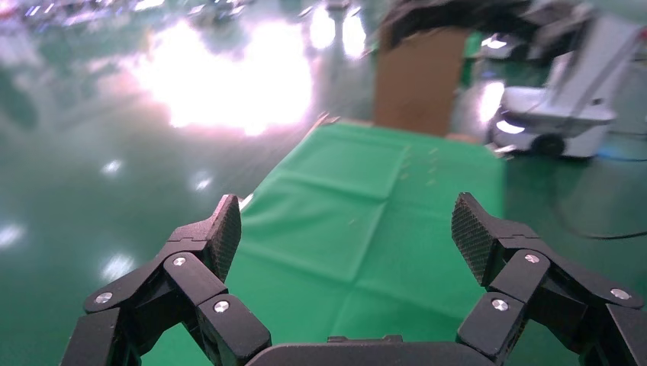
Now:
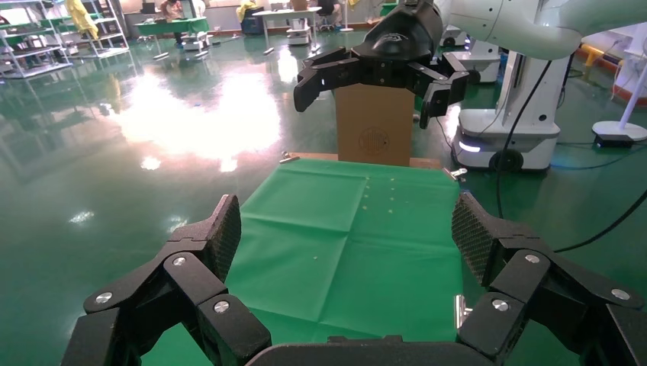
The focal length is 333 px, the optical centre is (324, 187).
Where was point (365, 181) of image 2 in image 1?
[405, 151]
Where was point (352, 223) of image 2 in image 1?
[391, 191]
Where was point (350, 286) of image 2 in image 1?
[386, 252]
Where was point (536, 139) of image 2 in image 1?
[586, 125]
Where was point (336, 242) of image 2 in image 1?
[373, 208]
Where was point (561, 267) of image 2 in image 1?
on the gripper
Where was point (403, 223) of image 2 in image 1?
[443, 196]
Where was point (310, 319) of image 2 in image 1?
[345, 280]
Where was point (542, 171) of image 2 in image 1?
[586, 160]
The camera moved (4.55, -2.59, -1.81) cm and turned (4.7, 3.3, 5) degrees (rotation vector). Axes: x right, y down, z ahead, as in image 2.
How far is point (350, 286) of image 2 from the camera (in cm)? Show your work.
Same point in image 1: (386, 252)
Lens distortion: small
Without the rotation = (386, 252) rotated by (-4.7, -3.3, -5) degrees = (374, 275)
Disparity in x = 374 − 350 = 24 px
Pixels from centre = 374 − 324 = 50 px
Depth = (focal length × move right − pixels from centre × move ahead) ÷ disparity = (333 × 4.55 − 50 × (-1.81)) ÷ 24 = (1515.15 − (-90.5)) ÷ 24 = 1605.65 ÷ 24 = 66.9 cm
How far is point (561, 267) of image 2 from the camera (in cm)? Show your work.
Same point in image 1: it moves with the camera, so can't triangulate
Depth ≈ 10.2 cm
